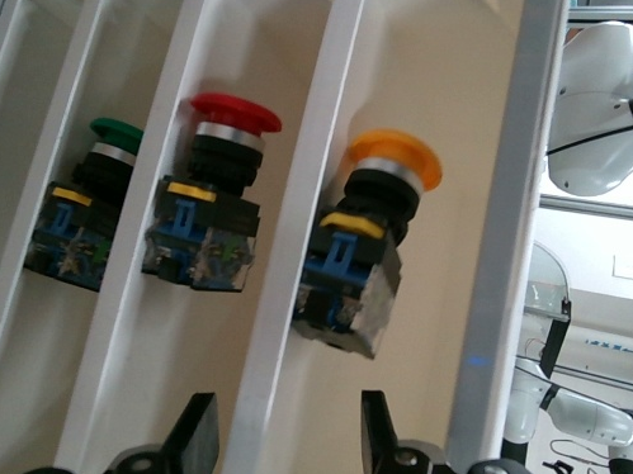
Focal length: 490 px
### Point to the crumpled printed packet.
can't see any crumpled printed packet

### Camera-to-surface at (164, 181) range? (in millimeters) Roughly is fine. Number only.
193

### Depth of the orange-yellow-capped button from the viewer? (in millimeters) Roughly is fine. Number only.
159

